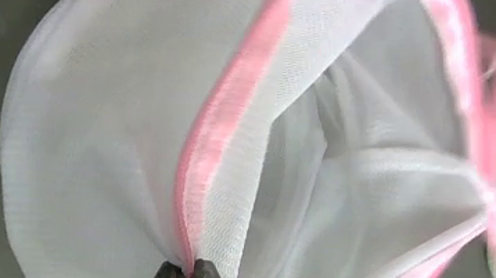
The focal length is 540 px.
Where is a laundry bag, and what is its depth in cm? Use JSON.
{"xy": [222, 105], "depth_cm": 13.9}
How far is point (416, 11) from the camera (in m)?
0.189
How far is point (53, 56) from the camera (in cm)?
17.4
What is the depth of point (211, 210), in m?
0.141
